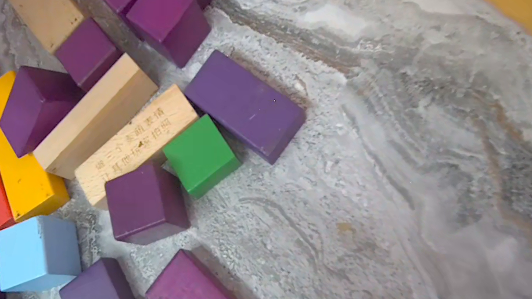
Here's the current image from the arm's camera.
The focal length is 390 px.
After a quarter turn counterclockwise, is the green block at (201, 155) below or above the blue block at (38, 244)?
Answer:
above
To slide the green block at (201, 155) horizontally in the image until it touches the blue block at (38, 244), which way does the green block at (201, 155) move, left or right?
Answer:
left
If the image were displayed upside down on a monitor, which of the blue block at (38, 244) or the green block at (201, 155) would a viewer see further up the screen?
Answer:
the blue block
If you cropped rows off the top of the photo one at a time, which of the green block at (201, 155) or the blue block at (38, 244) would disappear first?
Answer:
the green block
